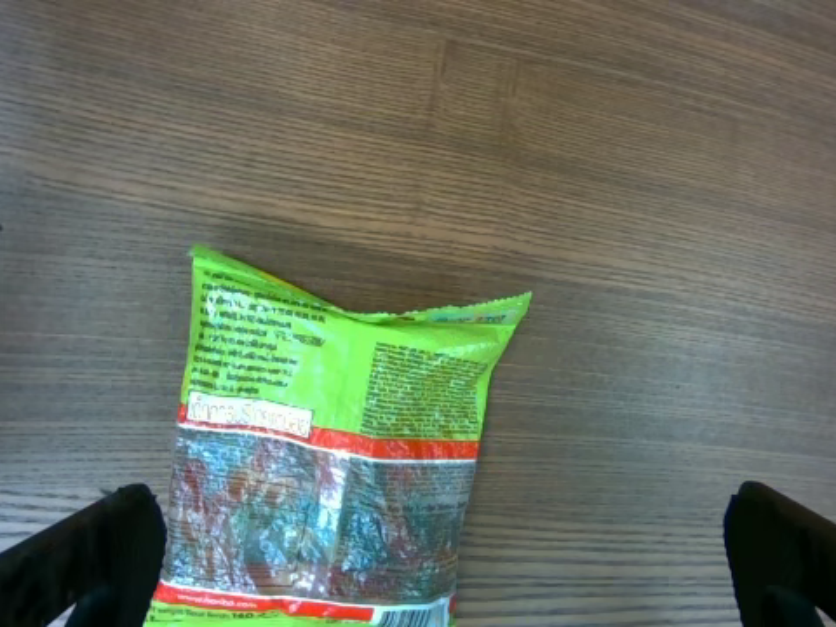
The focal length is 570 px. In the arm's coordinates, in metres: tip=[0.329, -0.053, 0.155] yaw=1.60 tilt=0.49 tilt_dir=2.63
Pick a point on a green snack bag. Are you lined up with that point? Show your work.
Green snack bag: at (331, 401)
Going straight down, the gripper lands at: (353, 385)
Offset right in the picture: about -0.009 m
Offset up in the picture: about -0.007 m
Picture right, in the arm's axes = (cos(yaw), sin(yaw)) = (cos(1.60), sin(1.60)) = (-0.029, 1.000)
Picture up, in the arm's axes = (-sin(yaw), cos(yaw)) = (-1.000, -0.029)
Move = offset right * picture right + offset up * picture up = -0.009 * (-0.029, 1.000) + (-0.007) * (-1.000, -0.029) = (0.007, -0.009) m
New position = tip + move = (0.329, -0.053) + (0.007, -0.009) = (0.336, -0.062) m
Length of the move = sqrt(0.007^2 + (-0.009)^2) = 0.011 m
Lined up (within 0.02 m)? 0.011 < 0.02, so yes
